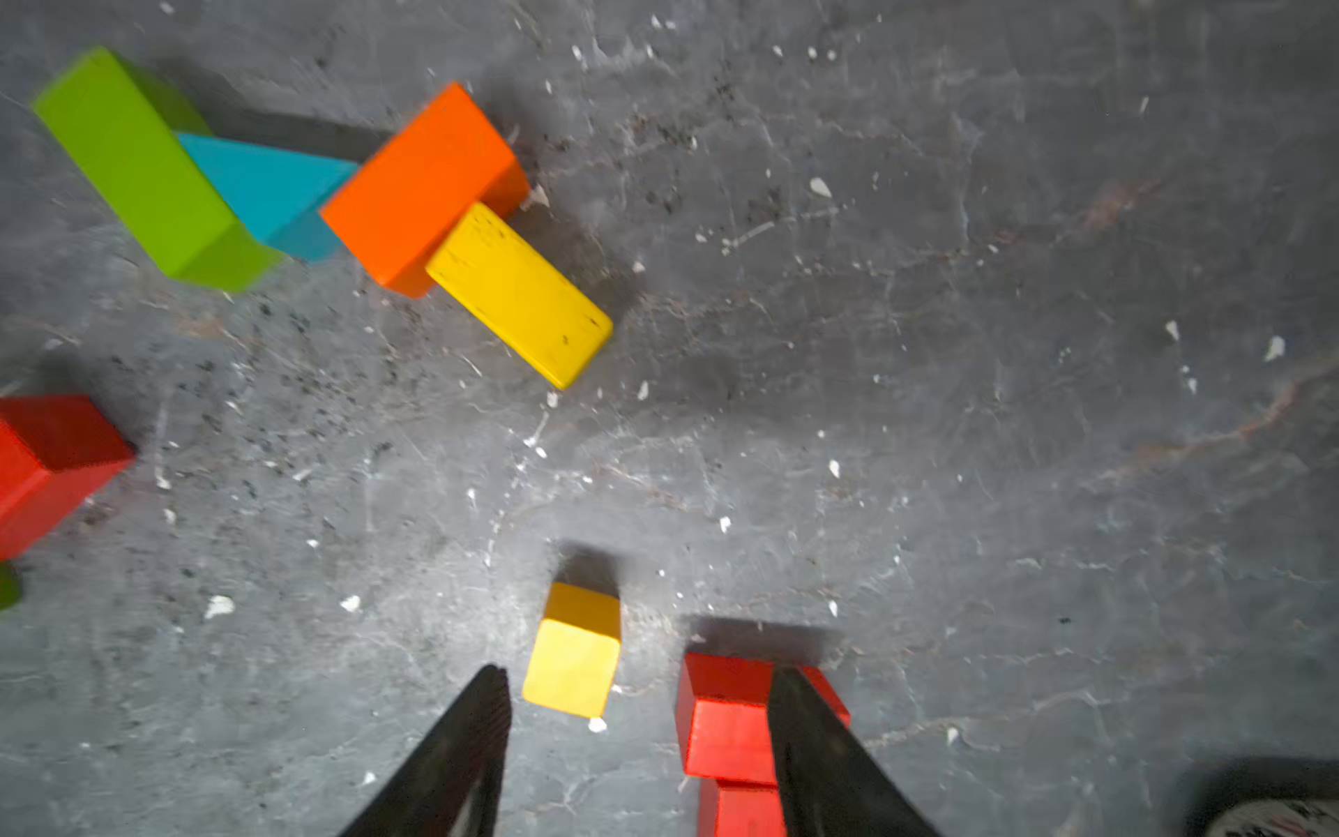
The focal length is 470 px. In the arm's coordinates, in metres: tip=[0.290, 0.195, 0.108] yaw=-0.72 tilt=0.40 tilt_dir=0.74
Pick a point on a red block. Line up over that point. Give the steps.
Red block: at (722, 684)
Going straight down, the gripper lands at: (642, 534)
Gap right in the image ~ 0.031 m
Gap up in the image ~ -0.050 m
Image right, in the arm's axes = (cos(yaw), sin(yaw)) = (cos(-0.72), sin(-0.72)) = (0.752, -0.659)
Image up, in the arm's axes = (-sin(yaw), cos(yaw)) = (0.659, 0.752)
Move = gap right * image right + gap up * image up = 0.031 * (0.752, -0.659) + (-0.050) * (0.659, 0.752) = (-0.010, -0.058) m
New position = tip + move = (0.290, 0.195) + (-0.010, -0.058) = (0.280, 0.137) m
Length of the move = sqrt((-0.010)**2 + (-0.058)**2) = 0.059 m
Lined up already (within 0.02 m)? 0.059 >= 0.02, so no
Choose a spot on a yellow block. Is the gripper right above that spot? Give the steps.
Yellow block: at (485, 266)
Going straight down, the gripper lands at: (642, 534)
Gap right in the image ~ -0.053 m
Gap up in the image ~ 0.093 m
Image right, in the arm's axes = (cos(yaw), sin(yaw)) = (cos(-0.72), sin(-0.72)) = (0.752, -0.659)
Image up, in the arm's axes = (-sin(yaw), cos(yaw)) = (0.659, 0.752)
Move = gap right * image right + gap up * image up = -0.053 * (0.752, -0.659) + 0.093 * (0.659, 0.752) = (0.021, 0.105) m
New position = tip + move = (0.290, 0.195) + (0.021, 0.105) = (0.311, 0.300) m
Length of the move = sqrt(0.021**2 + 0.105**2) = 0.107 m
Lined up (within 0.02 m)? 0.107 >= 0.02, so no
